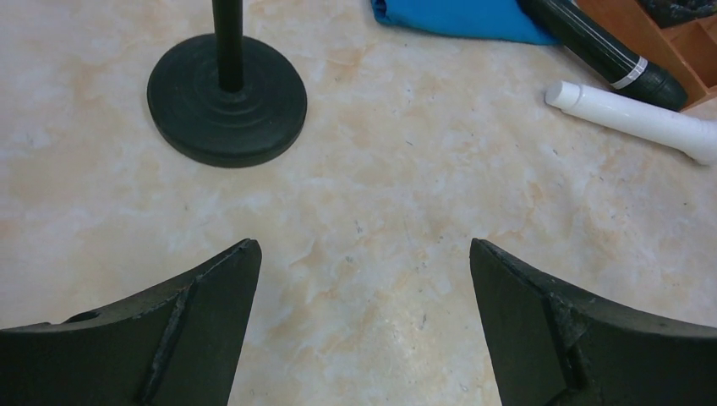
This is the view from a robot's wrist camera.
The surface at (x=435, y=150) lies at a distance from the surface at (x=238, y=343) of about 23.8 centimeters.
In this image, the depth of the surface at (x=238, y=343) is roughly 12.5 centimeters.
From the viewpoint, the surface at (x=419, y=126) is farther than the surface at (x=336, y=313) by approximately 7.8 centimeters.
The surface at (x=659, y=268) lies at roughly 34.1 centimeters from the camera.
